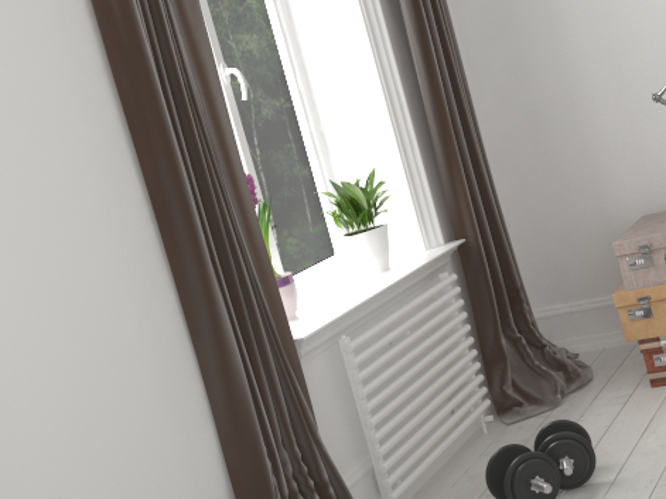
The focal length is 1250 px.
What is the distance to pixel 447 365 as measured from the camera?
4.52 m

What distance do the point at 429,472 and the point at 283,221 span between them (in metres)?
1.01

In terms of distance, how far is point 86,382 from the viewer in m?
2.84

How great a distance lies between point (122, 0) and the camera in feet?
10.1

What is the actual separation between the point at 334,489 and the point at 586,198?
2196mm

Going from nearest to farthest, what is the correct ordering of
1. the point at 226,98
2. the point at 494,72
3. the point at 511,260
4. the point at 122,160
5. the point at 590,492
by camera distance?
the point at 122,160 < the point at 590,492 < the point at 226,98 < the point at 511,260 < the point at 494,72

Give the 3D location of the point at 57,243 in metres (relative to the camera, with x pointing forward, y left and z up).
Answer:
(2.84, 0.61, 0.01)

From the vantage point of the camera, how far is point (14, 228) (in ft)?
8.96

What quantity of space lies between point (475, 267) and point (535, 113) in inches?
34.3

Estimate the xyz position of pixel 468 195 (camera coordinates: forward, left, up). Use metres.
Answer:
(4.66, -0.51, 0.20)

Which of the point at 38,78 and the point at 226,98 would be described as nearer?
the point at 38,78

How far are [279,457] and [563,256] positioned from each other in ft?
7.57

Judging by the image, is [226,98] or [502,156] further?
[502,156]

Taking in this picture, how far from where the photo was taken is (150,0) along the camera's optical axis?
3236 millimetres

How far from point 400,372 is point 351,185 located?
67 centimetres

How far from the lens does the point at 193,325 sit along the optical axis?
3.18 meters

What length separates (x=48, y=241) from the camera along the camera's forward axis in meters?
2.82

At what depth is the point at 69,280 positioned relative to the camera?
9.35 feet

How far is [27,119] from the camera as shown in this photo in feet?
9.29

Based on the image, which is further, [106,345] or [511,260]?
[511,260]

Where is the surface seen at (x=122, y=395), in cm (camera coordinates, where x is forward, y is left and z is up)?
(293, 48, -34)

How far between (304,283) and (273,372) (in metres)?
1.10

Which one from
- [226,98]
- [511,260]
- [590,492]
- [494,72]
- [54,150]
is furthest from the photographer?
[494,72]
